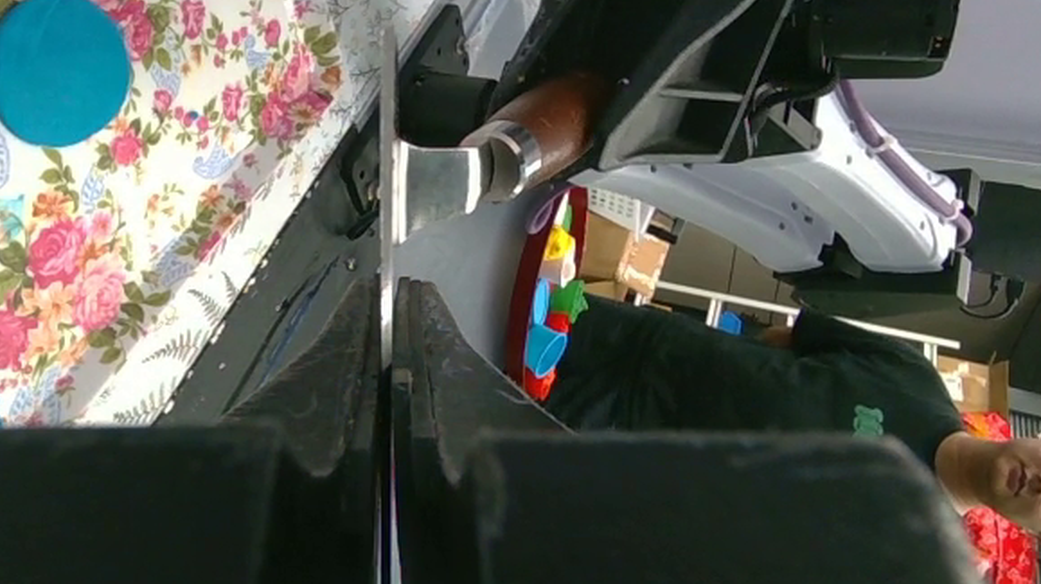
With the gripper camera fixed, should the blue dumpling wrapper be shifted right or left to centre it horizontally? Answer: right
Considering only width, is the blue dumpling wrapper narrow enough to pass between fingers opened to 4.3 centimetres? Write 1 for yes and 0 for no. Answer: 0
